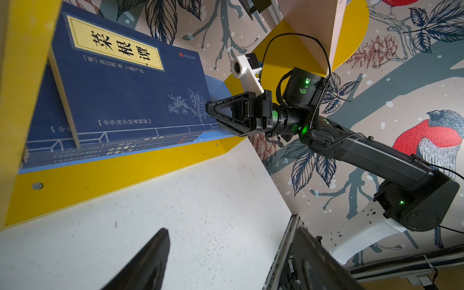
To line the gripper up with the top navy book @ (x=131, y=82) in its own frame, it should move 10.8 cm left and 6.2 cm up.
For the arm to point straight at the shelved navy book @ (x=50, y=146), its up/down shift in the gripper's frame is 3.1 cm up.
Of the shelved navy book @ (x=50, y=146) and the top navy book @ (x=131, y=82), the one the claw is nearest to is the shelved navy book.
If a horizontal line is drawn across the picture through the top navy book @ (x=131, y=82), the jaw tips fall below it.
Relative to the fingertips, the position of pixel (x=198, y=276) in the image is lower.
